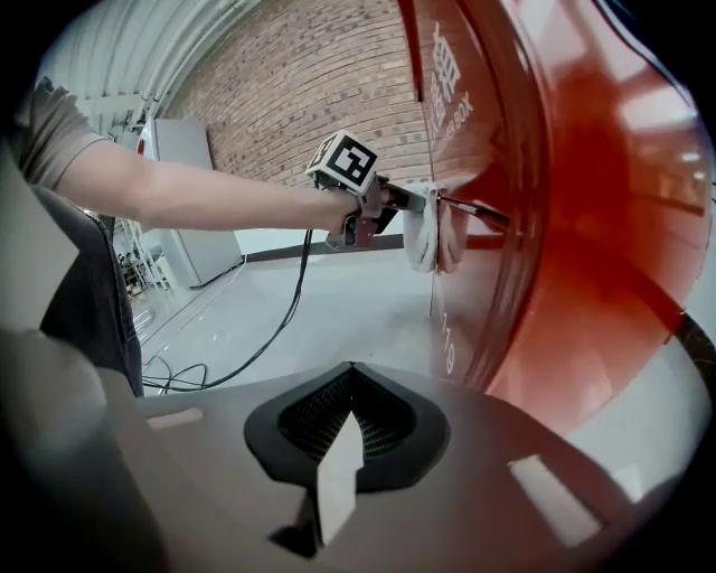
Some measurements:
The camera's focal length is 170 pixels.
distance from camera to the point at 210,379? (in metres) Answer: 0.364 metres
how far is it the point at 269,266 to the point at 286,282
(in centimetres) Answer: 47.4 centimetres
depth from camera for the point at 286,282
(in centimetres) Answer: 88.1 centimetres
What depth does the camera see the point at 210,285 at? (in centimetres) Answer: 114.4 centimetres
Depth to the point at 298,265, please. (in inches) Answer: 43.3 inches
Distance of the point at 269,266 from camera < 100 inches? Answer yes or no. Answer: yes
